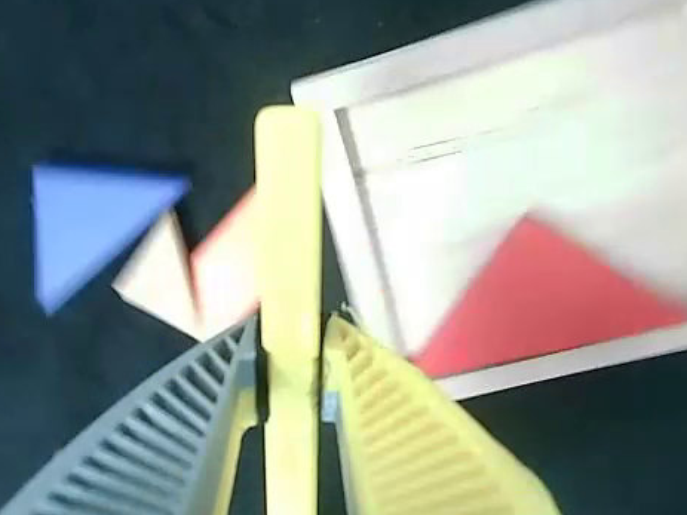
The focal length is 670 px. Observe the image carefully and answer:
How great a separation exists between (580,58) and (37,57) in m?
0.161

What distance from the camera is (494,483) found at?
0.290 ft

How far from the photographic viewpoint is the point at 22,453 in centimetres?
25.7

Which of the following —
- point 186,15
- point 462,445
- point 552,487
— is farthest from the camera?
point 552,487

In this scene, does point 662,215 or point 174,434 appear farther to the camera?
point 662,215

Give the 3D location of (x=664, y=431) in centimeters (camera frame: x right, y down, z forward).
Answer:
(11.8, 6.4, 25.3)

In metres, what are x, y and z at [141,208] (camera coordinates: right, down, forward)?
(-0.065, -0.016, 0.213)

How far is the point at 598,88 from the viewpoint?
201 mm

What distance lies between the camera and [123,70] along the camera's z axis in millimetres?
199

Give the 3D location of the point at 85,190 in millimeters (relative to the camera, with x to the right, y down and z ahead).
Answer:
(-82, -21, 210)

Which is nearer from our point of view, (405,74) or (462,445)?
(462,445)

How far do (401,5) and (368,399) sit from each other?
0.127 metres

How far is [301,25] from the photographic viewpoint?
194 mm

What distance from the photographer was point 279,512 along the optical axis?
0.460 feet

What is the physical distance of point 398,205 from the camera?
0.216 m

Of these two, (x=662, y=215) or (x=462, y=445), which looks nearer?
(x=462, y=445)

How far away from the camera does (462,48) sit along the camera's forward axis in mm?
196

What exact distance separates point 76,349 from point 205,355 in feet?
0.471

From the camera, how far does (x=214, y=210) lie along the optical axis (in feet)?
0.713

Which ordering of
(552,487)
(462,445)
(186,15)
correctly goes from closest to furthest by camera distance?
(462,445) < (186,15) < (552,487)

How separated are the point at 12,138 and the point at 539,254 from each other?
17.3cm

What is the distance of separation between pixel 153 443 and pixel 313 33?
0.138m

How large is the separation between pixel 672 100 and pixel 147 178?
16.3cm
